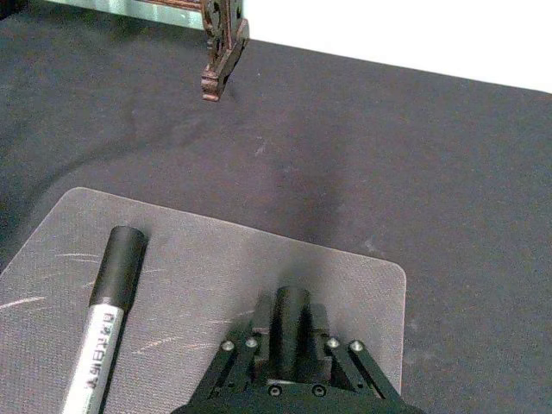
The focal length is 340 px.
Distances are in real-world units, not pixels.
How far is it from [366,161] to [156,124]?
0.167 m

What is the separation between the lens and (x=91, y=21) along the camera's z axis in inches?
13.85

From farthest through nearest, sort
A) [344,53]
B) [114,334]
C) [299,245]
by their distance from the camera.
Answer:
[344,53], [299,245], [114,334]

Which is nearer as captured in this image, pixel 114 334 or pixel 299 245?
pixel 114 334

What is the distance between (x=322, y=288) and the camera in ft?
0.650

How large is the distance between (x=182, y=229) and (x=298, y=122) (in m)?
0.130

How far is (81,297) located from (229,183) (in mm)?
114

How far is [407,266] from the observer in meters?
0.209

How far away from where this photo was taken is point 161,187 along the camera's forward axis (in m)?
0.235

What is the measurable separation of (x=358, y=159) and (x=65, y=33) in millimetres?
317

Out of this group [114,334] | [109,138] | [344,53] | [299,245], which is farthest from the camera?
[344,53]

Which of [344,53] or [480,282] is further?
[344,53]

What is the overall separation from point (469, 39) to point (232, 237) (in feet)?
0.873

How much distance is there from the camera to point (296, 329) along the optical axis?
0.472 feet

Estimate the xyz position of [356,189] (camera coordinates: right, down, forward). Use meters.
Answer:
(0.058, -0.013, 0.240)

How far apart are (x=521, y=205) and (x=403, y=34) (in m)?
0.177

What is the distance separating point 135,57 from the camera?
32.0cm

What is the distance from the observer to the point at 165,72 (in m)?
0.308

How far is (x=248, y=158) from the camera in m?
0.253

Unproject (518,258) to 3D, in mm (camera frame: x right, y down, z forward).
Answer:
(156, 33, 215)

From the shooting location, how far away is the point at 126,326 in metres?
0.181

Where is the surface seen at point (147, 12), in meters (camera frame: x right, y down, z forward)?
(-0.133, -0.206, 0.355)

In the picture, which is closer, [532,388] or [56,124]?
[532,388]
